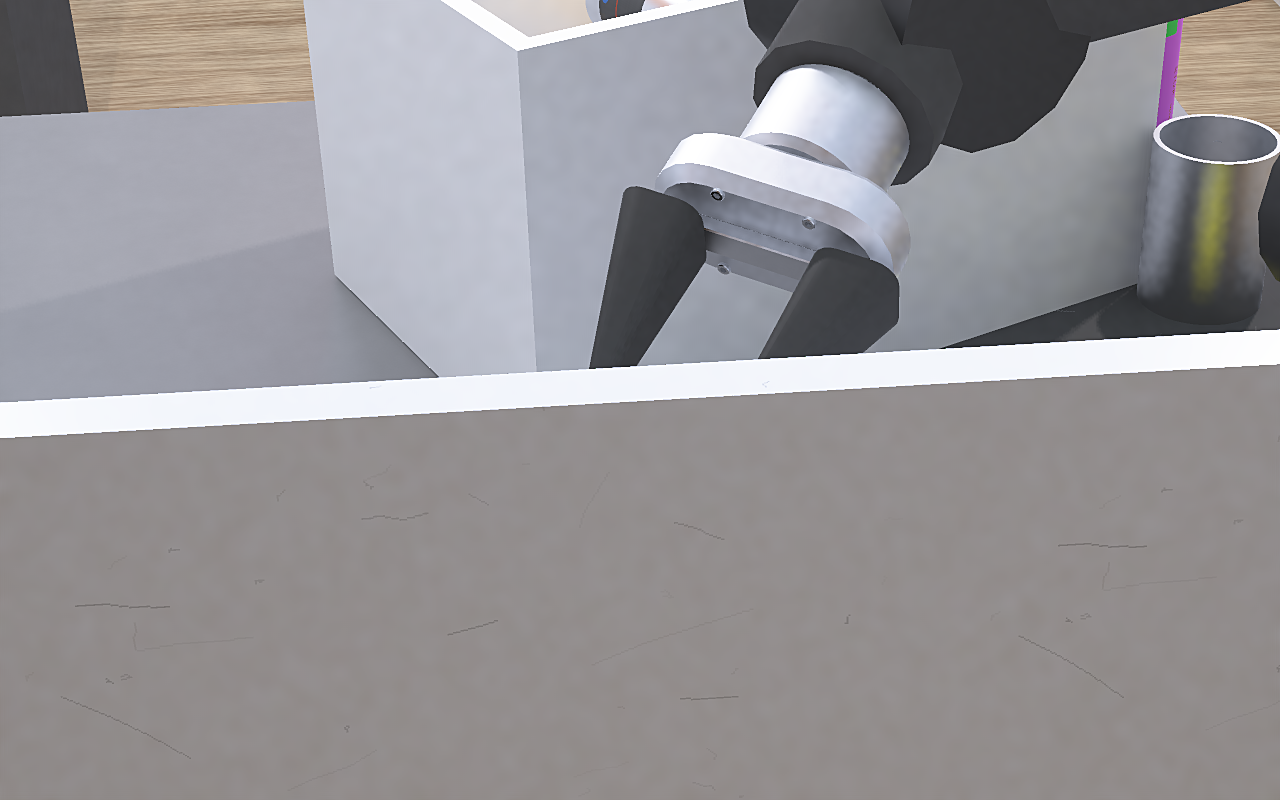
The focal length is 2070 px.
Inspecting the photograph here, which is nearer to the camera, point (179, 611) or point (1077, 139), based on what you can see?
point (179, 611)

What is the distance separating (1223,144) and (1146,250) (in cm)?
7.3

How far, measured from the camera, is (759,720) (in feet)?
2.127

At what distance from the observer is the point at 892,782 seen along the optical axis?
665mm

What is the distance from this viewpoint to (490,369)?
1.026 meters

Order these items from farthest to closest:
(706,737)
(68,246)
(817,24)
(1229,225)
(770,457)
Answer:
(68,246)
(1229,225)
(817,24)
(706,737)
(770,457)

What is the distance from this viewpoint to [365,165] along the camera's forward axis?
1103mm

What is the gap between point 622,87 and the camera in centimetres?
92.9

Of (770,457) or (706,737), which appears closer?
(770,457)

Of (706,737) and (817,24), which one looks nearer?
(706,737)

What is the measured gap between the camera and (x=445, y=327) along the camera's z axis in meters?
1.065

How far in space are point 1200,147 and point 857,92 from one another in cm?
47.8

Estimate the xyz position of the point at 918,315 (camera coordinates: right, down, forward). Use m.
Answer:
(0.147, -0.044, 1.087)

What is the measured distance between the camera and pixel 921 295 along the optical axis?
1.082 metres

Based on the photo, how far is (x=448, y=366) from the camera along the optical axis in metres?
1.077

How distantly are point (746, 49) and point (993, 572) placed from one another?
39.8cm

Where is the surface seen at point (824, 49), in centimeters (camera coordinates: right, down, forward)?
(6.5, -12.3, 72.6)

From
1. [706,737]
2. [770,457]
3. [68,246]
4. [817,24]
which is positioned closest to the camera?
[770,457]

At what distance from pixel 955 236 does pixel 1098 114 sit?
103 millimetres

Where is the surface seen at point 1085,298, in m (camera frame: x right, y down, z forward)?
(0.247, -0.056, 1.148)

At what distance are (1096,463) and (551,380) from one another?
0.162 meters

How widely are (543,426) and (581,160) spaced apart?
1.200 ft

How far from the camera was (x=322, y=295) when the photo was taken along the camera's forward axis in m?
1.182
